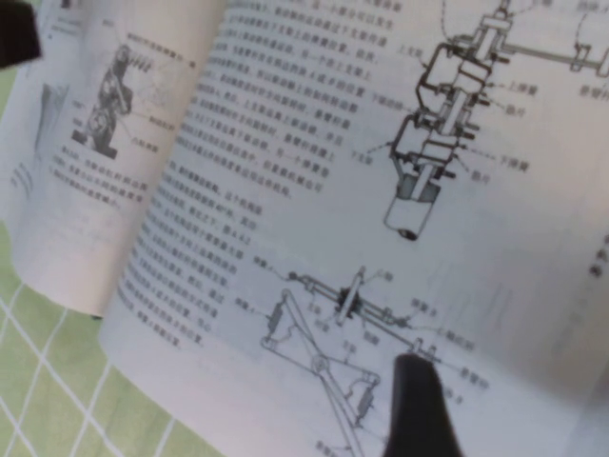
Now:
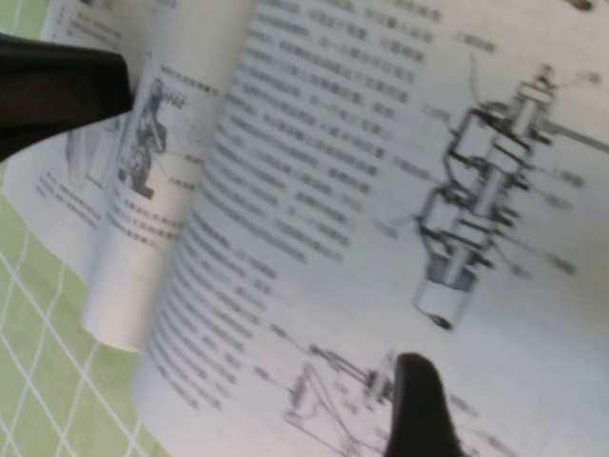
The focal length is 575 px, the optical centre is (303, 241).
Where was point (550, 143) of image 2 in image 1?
[508, 61]
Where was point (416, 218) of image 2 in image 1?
[390, 145]
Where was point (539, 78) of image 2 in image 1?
[499, 9]
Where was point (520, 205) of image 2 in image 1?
[481, 119]
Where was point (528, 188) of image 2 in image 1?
[489, 104]
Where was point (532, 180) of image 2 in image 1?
[492, 96]
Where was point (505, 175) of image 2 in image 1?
[469, 95]
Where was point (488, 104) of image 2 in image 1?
[455, 37]
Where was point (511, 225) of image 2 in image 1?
[472, 137]
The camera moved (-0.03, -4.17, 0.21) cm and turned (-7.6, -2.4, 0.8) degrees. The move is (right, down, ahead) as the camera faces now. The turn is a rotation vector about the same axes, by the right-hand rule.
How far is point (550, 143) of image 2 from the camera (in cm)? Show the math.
Match in image 1: (508, 61)
Lens distortion: small
Corrected for the turn = (508, 61) rotated by (7.6, 2.4, -0.8) degrees = (544, -34)
Disparity in y = -34 − 143 = -177 px
Pixels from centre = -34 − 241 = -275 px
Depth = (focal length × move down − pixels from centre × move ahead) / disparity = (575 × (-4.17) − (-275) × 0.21) / (-177) = (-2397.75 − (-57.75)) / (-177) = -2340 / (-177) = 13.2 cm
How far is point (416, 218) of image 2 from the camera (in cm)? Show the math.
Match in image 1: (390, 145)
Lens distortion: small
Corrected for the turn = (390, 145) rotated by (7.6, 2.4, -0.8) degrees = (416, 62)
Disparity in y = 62 − 218 = -156 px
Pixels from centre = 62 − 241 = -179 px
Depth = (focal length × move down − pixels from centre × move ahead) / disparity = (575 × (-4.17) − (-179) × 0.21) / (-156) = (-2397.75 − (-37.59)) / (-156) = -2360.16 / (-156) = 15.1 cm
